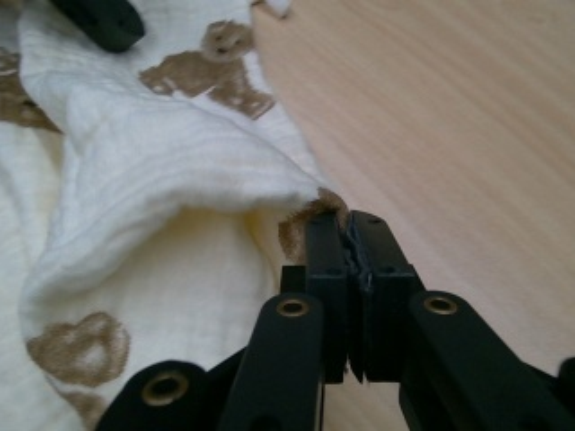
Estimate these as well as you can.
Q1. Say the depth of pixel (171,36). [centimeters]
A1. around 21.5 cm

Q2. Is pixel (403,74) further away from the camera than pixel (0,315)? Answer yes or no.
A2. yes

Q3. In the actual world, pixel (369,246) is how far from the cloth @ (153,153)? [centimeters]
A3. around 8.4 cm

